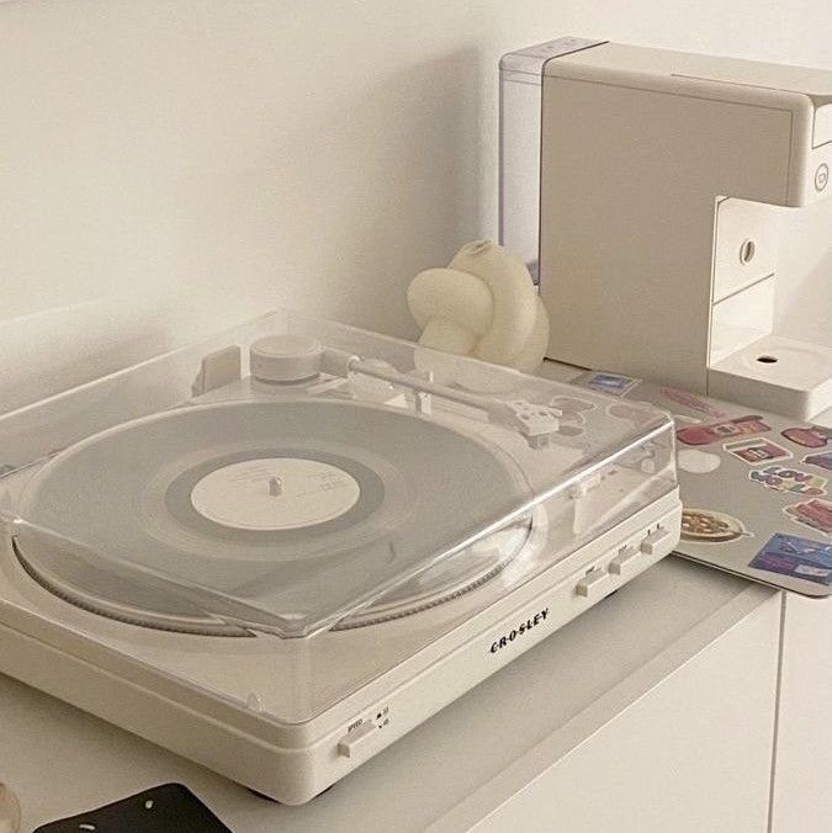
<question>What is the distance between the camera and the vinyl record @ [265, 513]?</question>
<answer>1.40 metres.</answer>
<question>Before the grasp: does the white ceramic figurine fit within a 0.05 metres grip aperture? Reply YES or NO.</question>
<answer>NO.</answer>
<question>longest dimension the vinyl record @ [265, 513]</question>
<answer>0.29 metres.</answer>
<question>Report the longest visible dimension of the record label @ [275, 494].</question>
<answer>0.10 metres.</answer>
